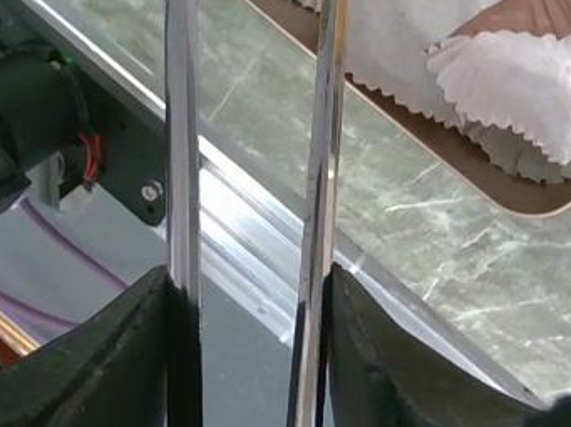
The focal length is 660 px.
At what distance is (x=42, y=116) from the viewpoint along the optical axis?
0.359 m

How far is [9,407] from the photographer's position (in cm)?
7.2

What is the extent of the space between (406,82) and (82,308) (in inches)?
13.83

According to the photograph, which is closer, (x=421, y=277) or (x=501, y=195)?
(x=501, y=195)

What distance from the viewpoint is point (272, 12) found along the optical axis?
25.5cm

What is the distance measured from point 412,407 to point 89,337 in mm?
53

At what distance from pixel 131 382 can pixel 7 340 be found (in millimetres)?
511

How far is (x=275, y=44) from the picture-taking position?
12.66 inches

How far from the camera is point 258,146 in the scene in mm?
359

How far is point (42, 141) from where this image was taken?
0.362 meters

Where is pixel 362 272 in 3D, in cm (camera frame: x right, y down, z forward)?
(4.3, 3.3, 37.3)

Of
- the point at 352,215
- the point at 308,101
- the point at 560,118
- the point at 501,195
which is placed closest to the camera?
the point at 560,118

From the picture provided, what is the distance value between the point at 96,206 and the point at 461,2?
0.284 meters

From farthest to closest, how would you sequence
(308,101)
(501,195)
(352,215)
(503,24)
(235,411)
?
(235,411)
(352,215)
(308,101)
(501,195)
(503,24)

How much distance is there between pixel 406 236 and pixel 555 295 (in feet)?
0.255

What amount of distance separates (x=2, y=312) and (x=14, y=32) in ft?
0.880

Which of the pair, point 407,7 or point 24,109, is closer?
point 407,7

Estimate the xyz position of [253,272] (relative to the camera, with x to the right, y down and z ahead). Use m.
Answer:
(-0.020, 0.036, 0.410)

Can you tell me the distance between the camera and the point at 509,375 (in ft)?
1.194

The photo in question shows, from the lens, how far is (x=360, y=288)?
0.127 metres

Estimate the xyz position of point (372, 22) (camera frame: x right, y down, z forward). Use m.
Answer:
(0.034, -0.075, 0.256)

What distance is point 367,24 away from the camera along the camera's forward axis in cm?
25.5

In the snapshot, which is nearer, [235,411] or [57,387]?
[57,387]
